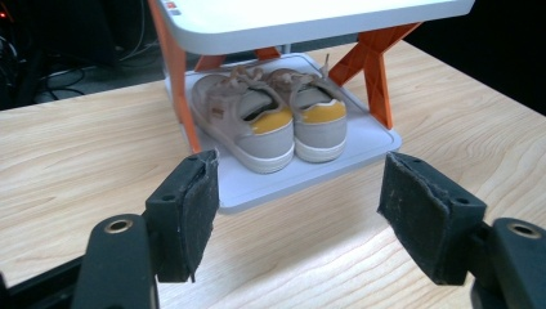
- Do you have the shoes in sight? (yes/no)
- yes
